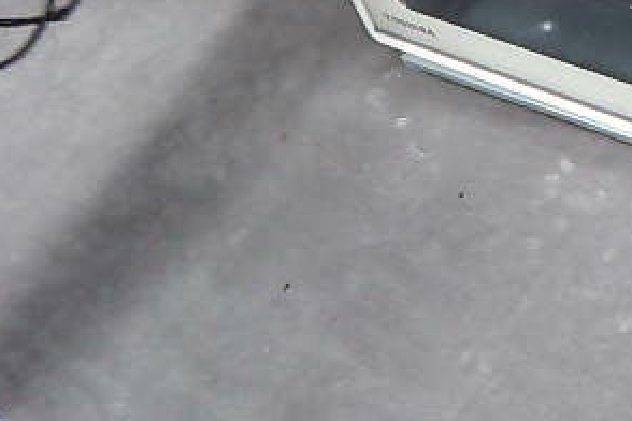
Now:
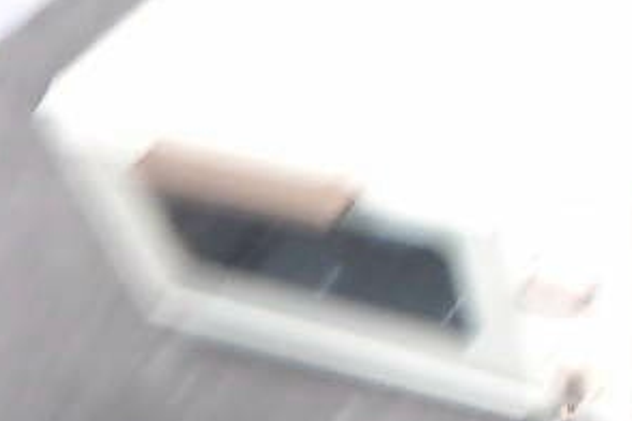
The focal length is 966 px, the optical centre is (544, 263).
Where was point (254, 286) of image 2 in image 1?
[476, 23]
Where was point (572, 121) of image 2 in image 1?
out of view
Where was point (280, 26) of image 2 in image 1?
out of view
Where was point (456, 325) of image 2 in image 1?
out of view
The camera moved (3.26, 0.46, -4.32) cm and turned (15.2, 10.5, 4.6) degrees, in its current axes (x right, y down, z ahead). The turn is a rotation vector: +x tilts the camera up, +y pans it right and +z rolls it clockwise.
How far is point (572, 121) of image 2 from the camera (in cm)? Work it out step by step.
In image 1: out of view, so can't triangulate
Estimated depth: about 48.1 cm
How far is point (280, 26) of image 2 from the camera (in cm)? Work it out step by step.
In image 1: out of view, so can't triangulate
Estimated depth: about 57.2 cm
